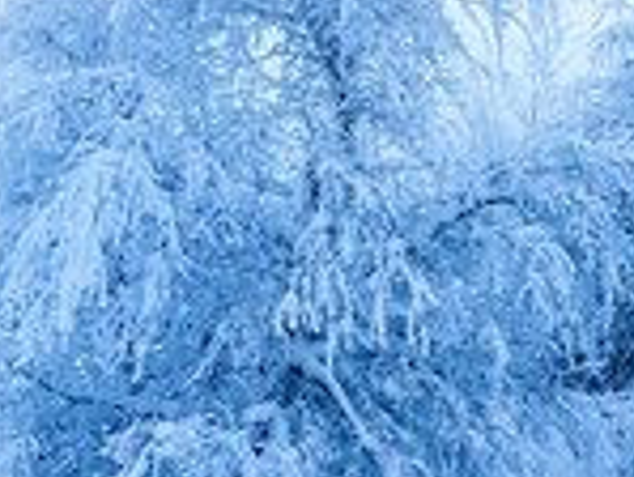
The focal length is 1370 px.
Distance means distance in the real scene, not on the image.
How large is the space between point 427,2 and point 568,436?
11.0ft

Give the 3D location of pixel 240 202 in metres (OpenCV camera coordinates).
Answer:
(-0.50, -0.24, 8.88)

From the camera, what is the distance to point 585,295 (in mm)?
10433

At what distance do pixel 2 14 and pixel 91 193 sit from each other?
176 centimetres

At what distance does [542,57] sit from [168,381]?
10.8 ft

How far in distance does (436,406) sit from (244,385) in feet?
4.34

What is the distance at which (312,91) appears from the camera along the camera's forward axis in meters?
9.30

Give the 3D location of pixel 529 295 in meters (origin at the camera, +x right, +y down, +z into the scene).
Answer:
(1.49, 0.40, 9.95)

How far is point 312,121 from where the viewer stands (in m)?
9.20

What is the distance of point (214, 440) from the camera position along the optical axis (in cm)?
838

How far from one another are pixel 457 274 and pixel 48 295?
279 cm

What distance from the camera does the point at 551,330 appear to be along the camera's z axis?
9.62 m

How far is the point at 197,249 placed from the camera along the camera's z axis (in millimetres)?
8973

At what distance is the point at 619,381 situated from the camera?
43.2 ft

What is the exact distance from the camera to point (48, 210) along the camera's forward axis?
8.04 metres

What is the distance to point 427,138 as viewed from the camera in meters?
9.45

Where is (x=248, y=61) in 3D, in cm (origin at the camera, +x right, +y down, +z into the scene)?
(-47, -120, 925)

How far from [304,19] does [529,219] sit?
82.0 inches
